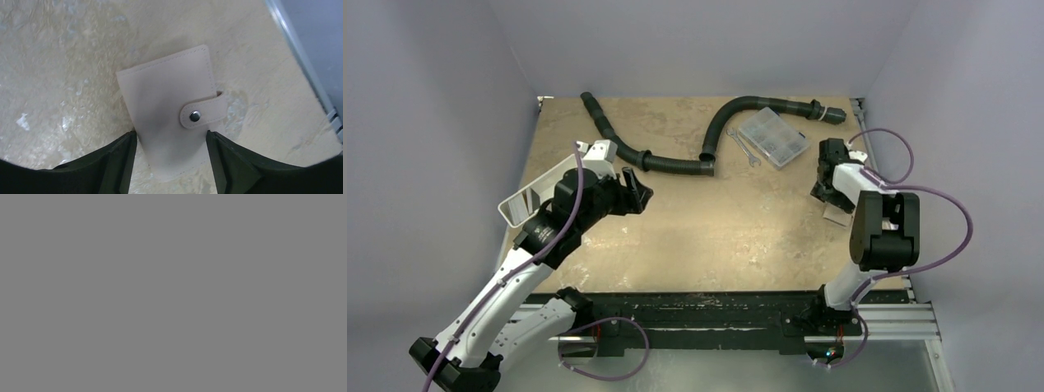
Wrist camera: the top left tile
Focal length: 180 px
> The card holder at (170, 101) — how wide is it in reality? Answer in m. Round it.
That'd be about 0.09 metres.
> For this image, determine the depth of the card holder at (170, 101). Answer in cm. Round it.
It's about 16 centimetres away.
